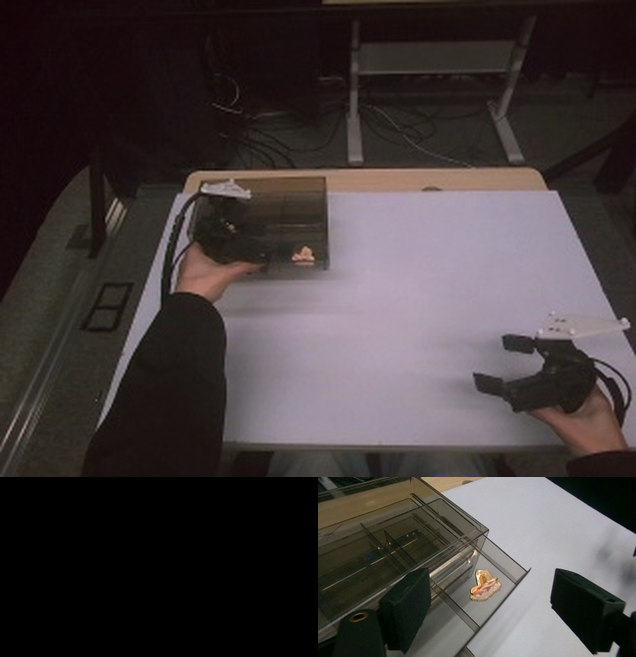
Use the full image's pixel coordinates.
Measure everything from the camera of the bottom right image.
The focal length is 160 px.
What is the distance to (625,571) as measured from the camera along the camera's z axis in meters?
0.358

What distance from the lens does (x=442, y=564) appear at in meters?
0.158

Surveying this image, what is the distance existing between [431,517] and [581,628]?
21.0cm

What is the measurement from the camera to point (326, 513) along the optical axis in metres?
0.180

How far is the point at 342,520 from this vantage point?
7.62 inches

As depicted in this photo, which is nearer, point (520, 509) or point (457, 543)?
point (457, 543)

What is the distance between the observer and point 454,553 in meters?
0.162

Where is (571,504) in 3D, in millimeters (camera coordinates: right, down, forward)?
(272, -182, 468)

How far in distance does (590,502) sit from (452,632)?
0.617 metres

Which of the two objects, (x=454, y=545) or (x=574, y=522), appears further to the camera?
(x=574, y=522)

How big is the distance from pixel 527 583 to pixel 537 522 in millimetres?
178

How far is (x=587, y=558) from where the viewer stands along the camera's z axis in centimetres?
35.4

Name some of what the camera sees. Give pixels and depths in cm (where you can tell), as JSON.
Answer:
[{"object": "small gold-and-pink badge-like trinket", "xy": [485, 585], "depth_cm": 16.5}, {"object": "smoky clear-plastic organizer box", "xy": [394, 548]}]

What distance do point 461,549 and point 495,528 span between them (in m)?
0.189

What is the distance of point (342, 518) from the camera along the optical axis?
0.192 m

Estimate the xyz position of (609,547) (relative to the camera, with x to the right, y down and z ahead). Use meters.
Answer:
(0.324, -0.049, 0.395)

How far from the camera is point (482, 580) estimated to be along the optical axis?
166 millimetres
